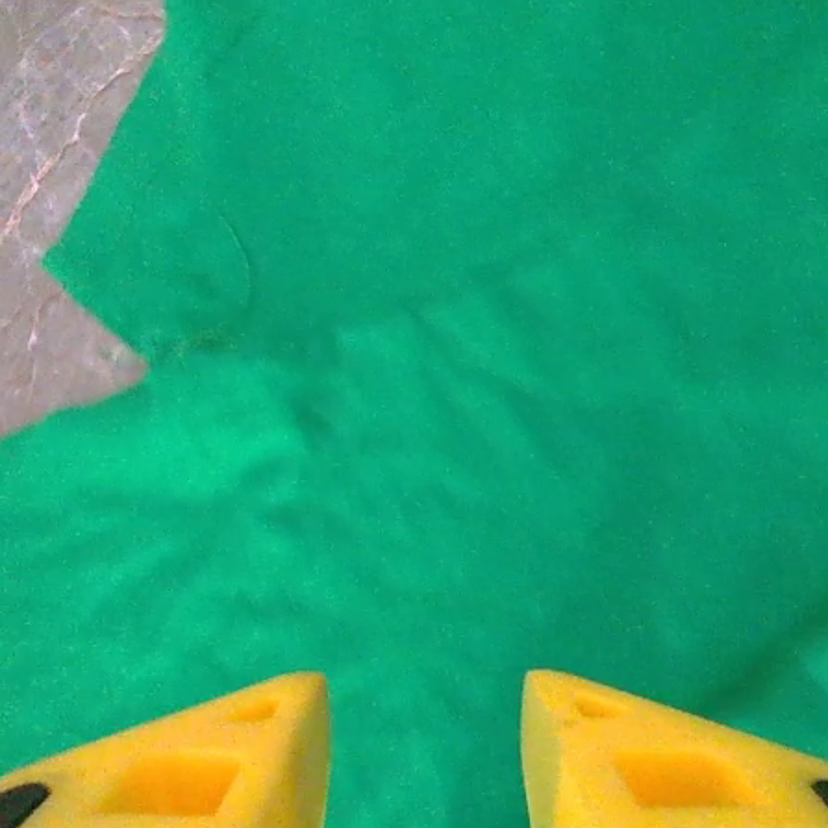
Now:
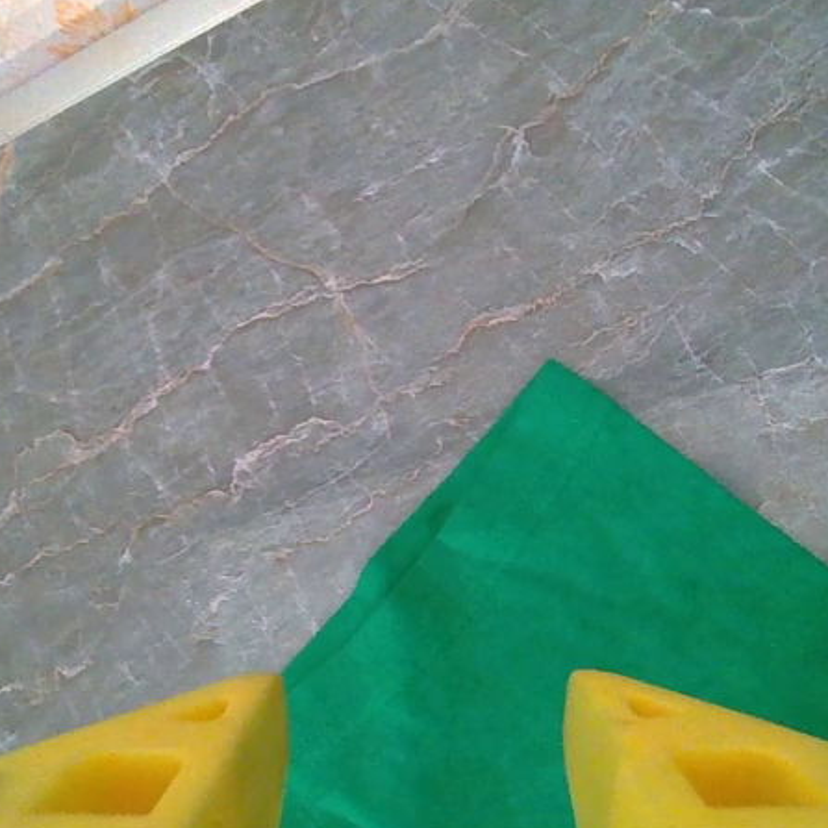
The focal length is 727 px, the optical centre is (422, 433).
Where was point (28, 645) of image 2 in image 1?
out of view
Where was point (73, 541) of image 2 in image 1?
out of view
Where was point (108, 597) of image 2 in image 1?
[22, 381]
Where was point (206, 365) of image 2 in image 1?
[75, 136]
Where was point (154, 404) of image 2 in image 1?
[36, 188]
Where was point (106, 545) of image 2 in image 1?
[14, 333]
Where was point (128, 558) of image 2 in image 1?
[34, 339]
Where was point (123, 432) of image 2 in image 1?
[13, 223]
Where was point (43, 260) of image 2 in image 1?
out of view
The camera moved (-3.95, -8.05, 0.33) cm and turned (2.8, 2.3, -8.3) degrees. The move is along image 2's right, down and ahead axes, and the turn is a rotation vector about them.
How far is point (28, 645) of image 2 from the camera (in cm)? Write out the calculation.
Same point in image 1: out of view, so can't triangulate
Depth by eye ≈ 24.7 cm
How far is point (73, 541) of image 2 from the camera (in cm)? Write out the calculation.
Same point in image 1: out of view, so can't triangulate
Depth by eye ≈ 24.5 cm
